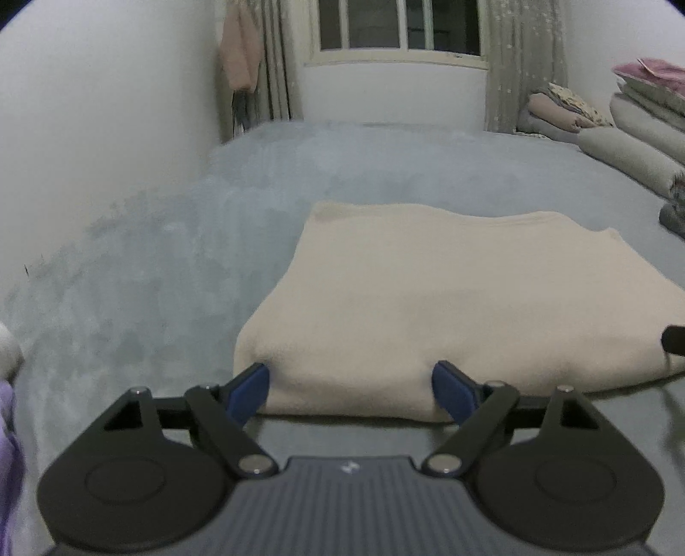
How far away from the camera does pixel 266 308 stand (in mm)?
187

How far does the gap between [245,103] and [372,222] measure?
220.0cm

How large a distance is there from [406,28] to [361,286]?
2614 mm

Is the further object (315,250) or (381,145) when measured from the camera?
(381,145)

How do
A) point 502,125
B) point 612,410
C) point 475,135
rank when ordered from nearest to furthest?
1. point 612,410
2. point 475,135
3. point 502,125

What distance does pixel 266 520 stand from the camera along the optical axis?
4.5cm

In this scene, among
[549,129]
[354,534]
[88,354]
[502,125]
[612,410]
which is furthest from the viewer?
[502,125]

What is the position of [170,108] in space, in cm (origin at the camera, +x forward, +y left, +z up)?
(134.7, 102.2, 104.8)

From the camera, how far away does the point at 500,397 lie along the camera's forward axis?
8.7cm

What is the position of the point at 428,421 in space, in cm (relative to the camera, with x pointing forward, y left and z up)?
(14.0, -3.7, -6.1)

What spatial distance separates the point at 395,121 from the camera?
211.7cm

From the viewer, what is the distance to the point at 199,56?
1487 mm

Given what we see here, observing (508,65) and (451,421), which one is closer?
(451,421)

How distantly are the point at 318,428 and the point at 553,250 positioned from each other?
253 mm

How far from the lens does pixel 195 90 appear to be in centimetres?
155.6

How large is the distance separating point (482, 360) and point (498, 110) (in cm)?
243.2

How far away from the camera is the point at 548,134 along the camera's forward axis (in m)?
1.569

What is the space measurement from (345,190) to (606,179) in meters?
0.734

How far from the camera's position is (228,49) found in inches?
58.50

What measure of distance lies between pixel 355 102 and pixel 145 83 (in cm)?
148.9

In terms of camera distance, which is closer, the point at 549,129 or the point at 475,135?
the point at 475,135

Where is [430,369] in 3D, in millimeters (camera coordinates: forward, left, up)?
(147, -38, -36)

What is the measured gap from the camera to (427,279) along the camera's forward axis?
0.215 metres
